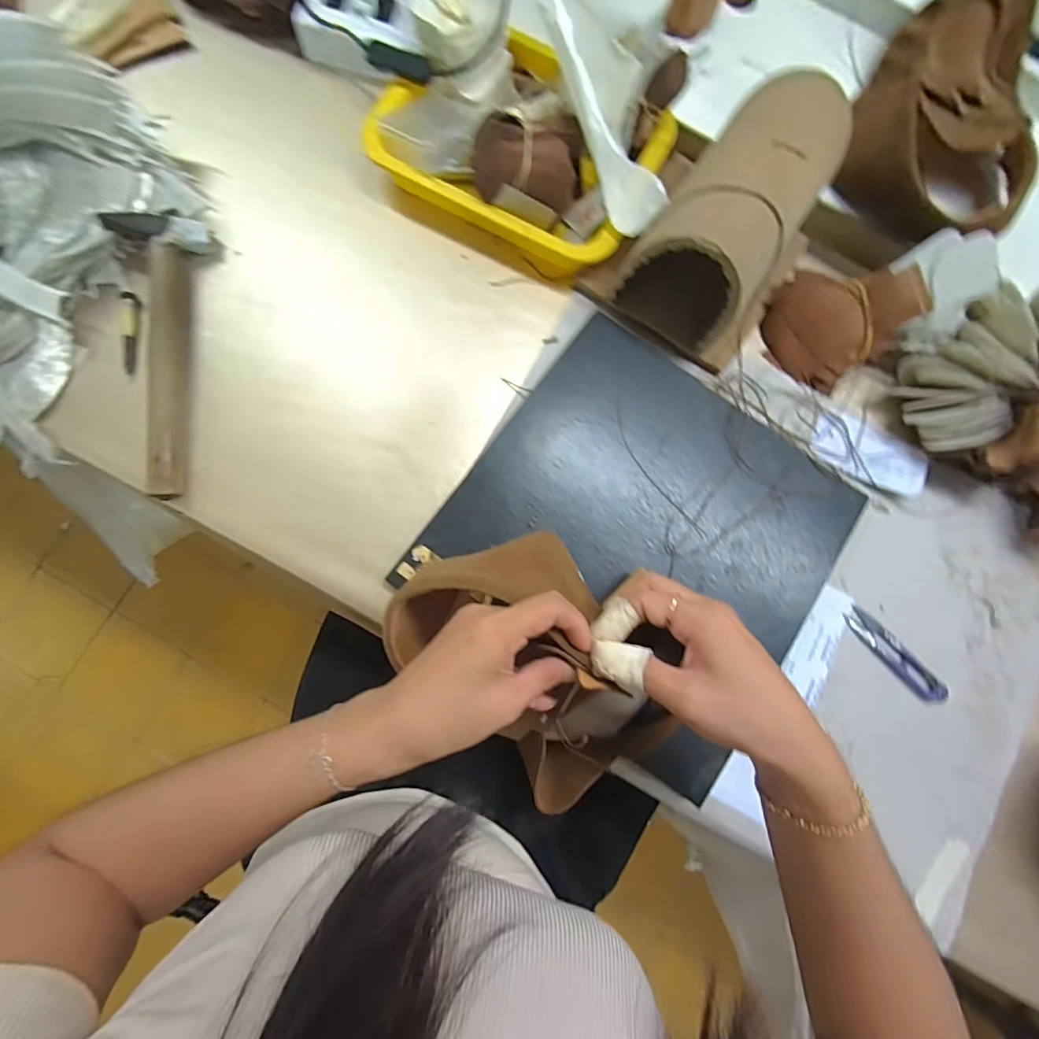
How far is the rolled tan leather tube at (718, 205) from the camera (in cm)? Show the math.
Opposite edges: (828, 75), (658, 340)
True size across the view ≈ 26.9 cm
Size in the image = sqrt((828 - 658)^2 + (340 - 75)^2) = 315 px
Focal length ≈ 490 px
Depth = focal length * true size / size in the image = 490 * 26.9 / 315 = 41.8 cm
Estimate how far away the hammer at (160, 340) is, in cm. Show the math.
Opposite edges: (133, 212), (180, 498)
True size across the view ≈ 26.2 cm
Size in the image = sqrt((180 - 133)^2 + (498 - 212)^2) = 290 px
Depth = focal length * true size / size in the image = 490 * 26.2 / 290 = 44.3 cm
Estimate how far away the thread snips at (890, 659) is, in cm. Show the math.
Opposite edges: (847, 610), (944, 702)
True size across the view ≈ 11.8 cm
Size in the image = sqrt((944 - 847)^2 + (702 - 610)^2) = 134 px
Depth = focal length * true size / size in the image = 490 * 11.8 / 134 = 43.1 cm
